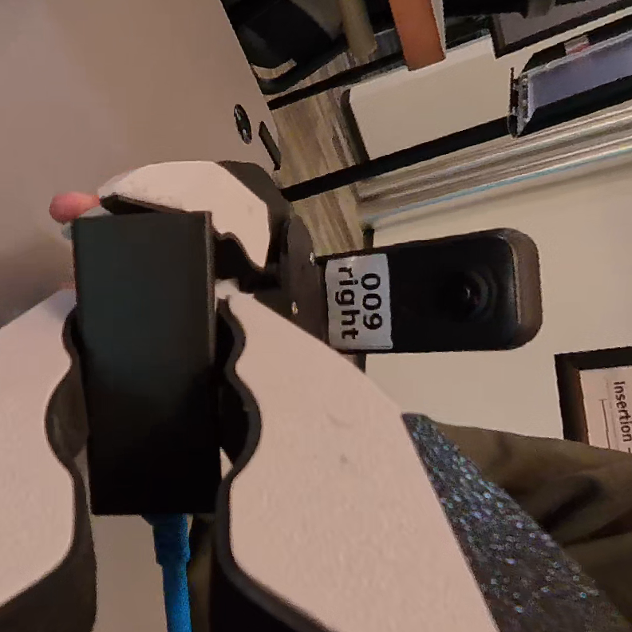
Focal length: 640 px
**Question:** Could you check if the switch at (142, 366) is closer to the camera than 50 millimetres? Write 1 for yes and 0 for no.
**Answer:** 0

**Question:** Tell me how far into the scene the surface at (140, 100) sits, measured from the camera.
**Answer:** approx. 409 millimetres

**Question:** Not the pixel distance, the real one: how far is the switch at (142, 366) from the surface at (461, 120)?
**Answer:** approx. 4434 millimetres

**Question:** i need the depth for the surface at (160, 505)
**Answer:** approx. 109 millimetres

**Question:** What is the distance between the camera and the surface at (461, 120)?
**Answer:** approx. 4303 millimetres

